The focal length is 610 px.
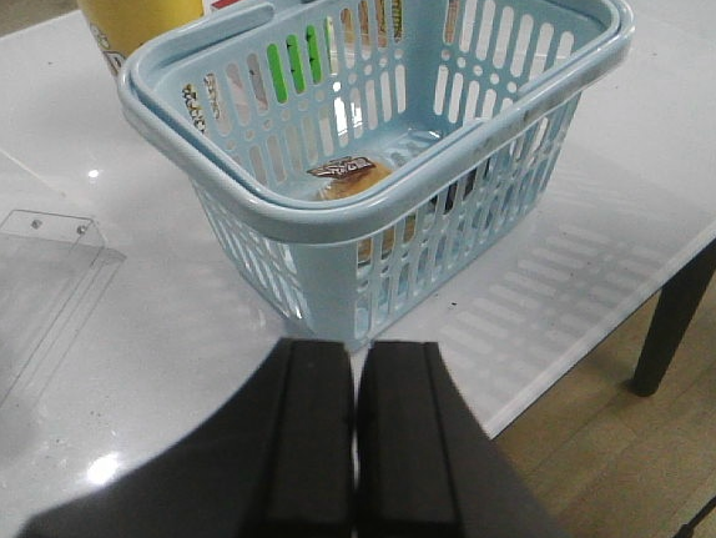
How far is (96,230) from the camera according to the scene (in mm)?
559

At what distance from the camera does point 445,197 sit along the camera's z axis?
38.6 cm

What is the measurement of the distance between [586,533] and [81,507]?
1.198 m

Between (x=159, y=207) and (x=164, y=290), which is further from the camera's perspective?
(x=159, y=207)

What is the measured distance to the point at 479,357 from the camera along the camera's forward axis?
1.513 feet

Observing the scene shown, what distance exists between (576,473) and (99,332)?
3.180 ft

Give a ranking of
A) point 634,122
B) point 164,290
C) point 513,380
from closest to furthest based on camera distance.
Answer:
1. point 513,380
2. point 164,290
3. point 634,122

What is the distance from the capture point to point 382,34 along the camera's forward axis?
536 mm

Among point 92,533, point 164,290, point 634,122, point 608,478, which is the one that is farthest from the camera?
point 608,478

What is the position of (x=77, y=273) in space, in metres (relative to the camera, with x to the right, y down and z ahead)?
(-0.241, 0.004, 0.531)

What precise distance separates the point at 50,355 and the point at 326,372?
444 mm

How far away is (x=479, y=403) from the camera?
17.27 inches

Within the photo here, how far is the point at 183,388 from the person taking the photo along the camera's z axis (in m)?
0.455

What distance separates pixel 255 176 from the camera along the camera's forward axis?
1.712ft

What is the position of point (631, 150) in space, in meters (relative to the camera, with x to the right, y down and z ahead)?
(0.269, -0.117, 0.599)

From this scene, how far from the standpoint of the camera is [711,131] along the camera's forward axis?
61.1cm

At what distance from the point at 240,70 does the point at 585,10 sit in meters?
0.255

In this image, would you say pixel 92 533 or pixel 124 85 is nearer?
pixel 92 533

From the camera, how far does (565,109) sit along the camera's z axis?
1.431 ft

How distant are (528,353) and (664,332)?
0.753m

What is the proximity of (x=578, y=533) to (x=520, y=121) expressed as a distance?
0.972m

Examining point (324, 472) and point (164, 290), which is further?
point (164, 290)

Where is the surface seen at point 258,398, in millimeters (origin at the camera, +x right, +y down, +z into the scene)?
(-15, 20, 94)
